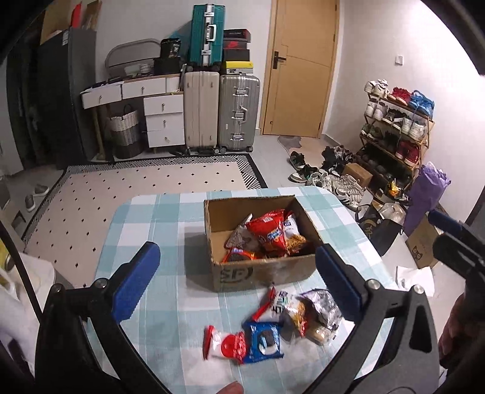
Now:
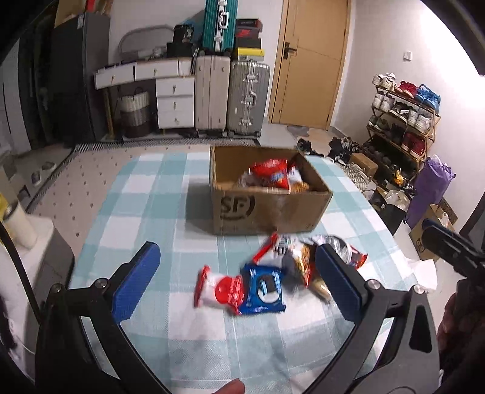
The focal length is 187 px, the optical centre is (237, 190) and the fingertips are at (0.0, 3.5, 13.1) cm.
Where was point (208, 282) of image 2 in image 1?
[214, 340]
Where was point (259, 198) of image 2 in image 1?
[256, 267]
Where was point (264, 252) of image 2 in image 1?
[263, 311]
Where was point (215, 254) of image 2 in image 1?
[218, 311]
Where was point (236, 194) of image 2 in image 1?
[235, 267]
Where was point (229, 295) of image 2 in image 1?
[233, 351]
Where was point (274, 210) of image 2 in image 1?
[271, 273]
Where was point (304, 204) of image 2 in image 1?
[300, 262]
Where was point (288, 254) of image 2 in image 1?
[285, 312]
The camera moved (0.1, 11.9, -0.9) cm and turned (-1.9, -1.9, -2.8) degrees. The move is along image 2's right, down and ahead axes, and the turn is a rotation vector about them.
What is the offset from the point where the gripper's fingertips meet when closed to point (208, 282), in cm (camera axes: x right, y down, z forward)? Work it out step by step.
Match in image 1: (214, 340)
Lens distortion: too large to triangulate
Estimated depth ≈ 28.7 cm
Right of the camera ≈ -5.1 cm
Down from the camera ≈ 15.5 cm
Offset = (right, down, depth) - fingertips = (-5.1, 15.5, 28.7) - (0.0, 3.5, 13.1) = (-5.1, 12.0, 15.6) cm
Would the fingertips close on that exact spot? no
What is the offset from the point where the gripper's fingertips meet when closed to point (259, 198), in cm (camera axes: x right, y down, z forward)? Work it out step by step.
Match in image 1: (256, 267)
Lens distortion: too large to triangulate
Estimated depth ≈ 34.2 cm
Right of the camera = (x - centre x) × depth / focal length = (259 - 237) × 34.2 / 187 = 4.0 cm
Down from the camera = (y - centre y) × depth / focal length = (198 - 190) × 34.2 / 187 = 1.5 cm
Offset = (right, down, depth) - fingertips = (4.0, 1.5, 34.2) - (0.0, 3.5, 13.1) = (4.0, -2.0, 21.1) cm
Would the fingertips close on that exact spot? no
